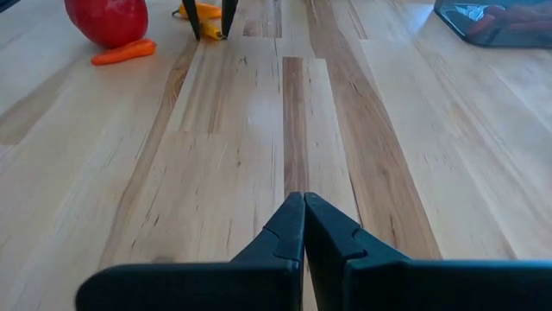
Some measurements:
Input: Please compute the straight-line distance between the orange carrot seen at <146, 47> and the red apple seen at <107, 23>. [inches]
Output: 1.4
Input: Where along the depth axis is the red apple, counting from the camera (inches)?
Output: 9.5
